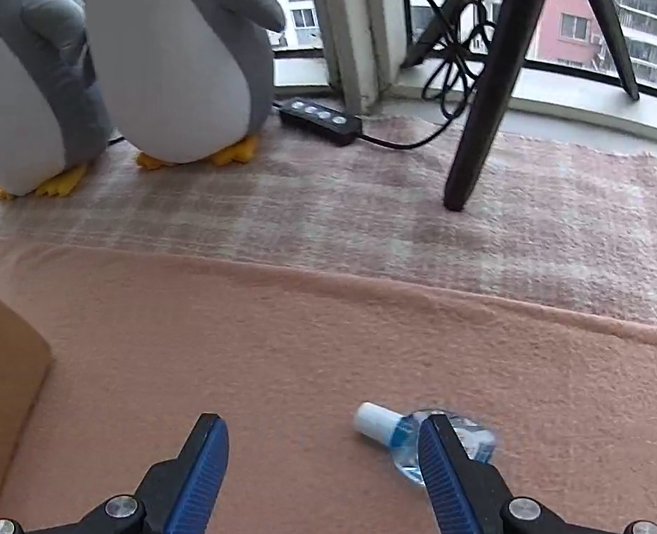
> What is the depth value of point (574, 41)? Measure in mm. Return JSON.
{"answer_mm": 268}
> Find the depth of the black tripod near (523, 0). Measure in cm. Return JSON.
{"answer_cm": 16.4}
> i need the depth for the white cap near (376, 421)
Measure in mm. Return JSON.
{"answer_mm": 162}
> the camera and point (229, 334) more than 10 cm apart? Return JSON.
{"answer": true}
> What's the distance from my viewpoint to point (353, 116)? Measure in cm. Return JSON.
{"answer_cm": 29.8}
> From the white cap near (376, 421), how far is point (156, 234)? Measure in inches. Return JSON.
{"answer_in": 7.5}
